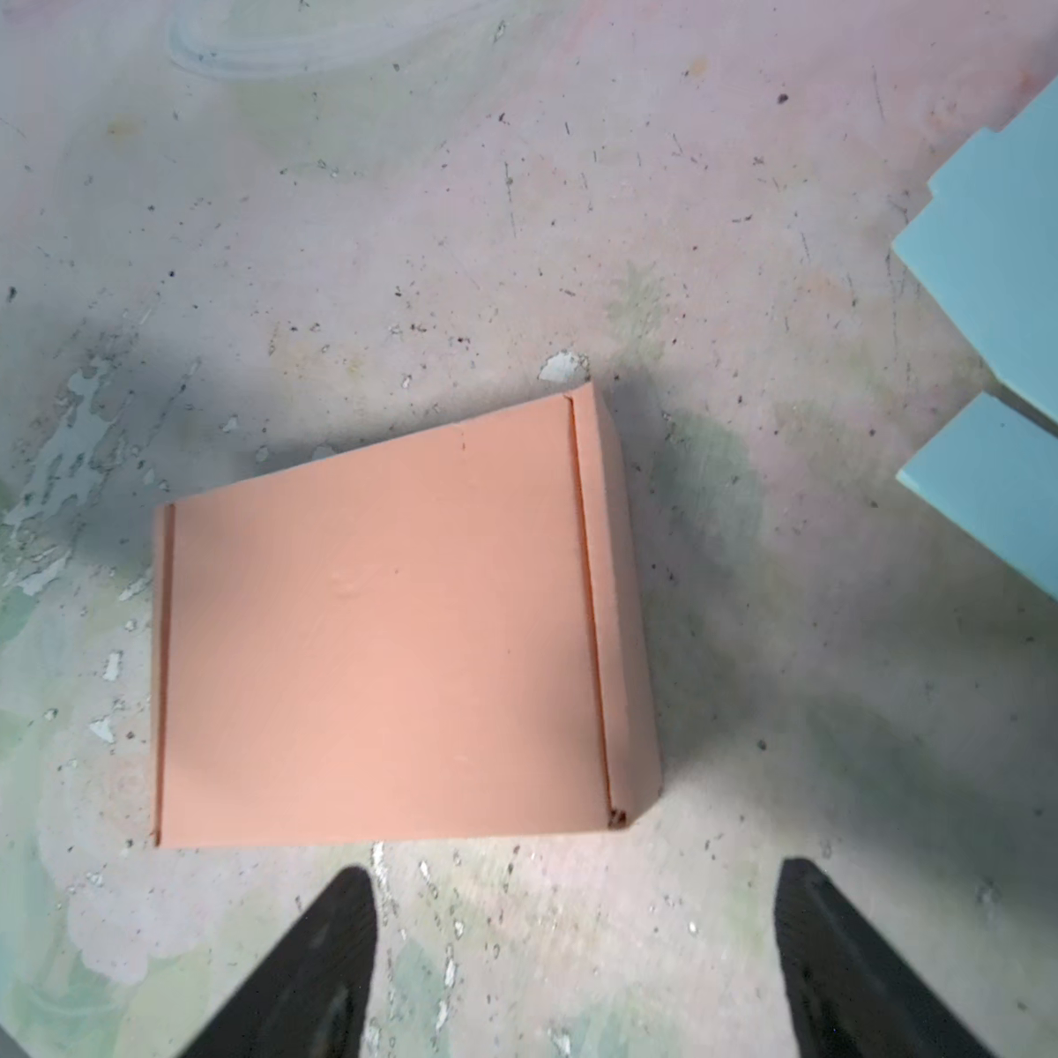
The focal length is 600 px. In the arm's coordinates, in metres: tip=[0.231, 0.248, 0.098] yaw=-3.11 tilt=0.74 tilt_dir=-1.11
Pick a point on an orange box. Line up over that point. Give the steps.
Orange box: pixel (402, 681)
Going straight down, the gripper lands at: (633, 825)
Offset right in the image ≈ -0.061 m
Offset up in the image ≈ 0.031 m
Image right, in the arm's axes = (cos(yaw), sin(yaw)) = (cos(-3.11), sin(-3.11)) = (-1.000, -0.032)
Image up, in the arm's axes = (-sin(yaw), cos(yaw)) = (0.032, -1.000)
Move = offset right × image right + offset up × image up = -0.061 × (-1.000, -0.032) + 0.031 × (0.032, -1.000) = (0.062, -0.029) m
New position = tip + move = (0.231, 0.248) + (0.062, -0.029) = (0.293, 0.219) m
Length of the move = √(0.062² + (-0.029)²) = 0.068 m
Lined up before the move (within 0.02 m)? 0.068 ≥ 0.02, so no
